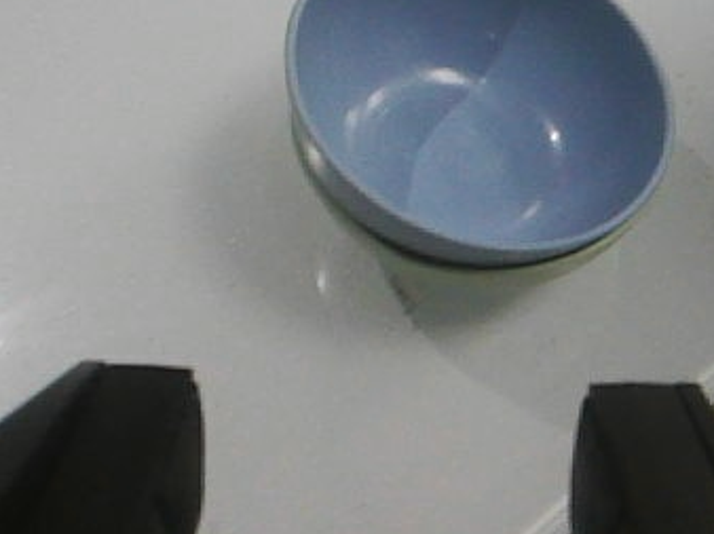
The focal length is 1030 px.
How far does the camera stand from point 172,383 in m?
0.111

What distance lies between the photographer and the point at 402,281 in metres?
0.389

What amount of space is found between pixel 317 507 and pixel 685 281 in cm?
15.8

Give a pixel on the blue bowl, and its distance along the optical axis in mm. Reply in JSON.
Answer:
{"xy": [476, 85], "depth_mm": 398}

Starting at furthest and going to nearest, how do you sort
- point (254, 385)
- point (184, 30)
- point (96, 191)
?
point (184, 30), point (96, 191), point (254, 385)

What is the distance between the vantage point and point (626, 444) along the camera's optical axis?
10.1cm

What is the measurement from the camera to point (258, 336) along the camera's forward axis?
1.254 feet

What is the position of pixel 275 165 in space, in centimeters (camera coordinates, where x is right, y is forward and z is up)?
(-3.2, 41.3, 4.1)

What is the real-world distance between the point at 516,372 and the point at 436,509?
0.185 feet

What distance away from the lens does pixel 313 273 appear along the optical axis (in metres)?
0.392

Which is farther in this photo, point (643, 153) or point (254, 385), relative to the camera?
point (254, 385)

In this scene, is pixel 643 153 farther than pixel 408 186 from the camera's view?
No

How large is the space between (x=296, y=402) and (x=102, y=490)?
0.910 feet

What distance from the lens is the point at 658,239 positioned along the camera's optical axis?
0.392m

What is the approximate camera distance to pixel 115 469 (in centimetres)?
9.8

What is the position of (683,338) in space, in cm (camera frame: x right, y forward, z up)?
(11.8, 37.4, -2.6)

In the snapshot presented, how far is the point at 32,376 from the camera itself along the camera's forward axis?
0.379 m

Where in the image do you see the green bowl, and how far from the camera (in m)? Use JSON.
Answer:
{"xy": [499, 279], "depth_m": 0.326}

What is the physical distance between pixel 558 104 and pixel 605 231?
0.295 ft
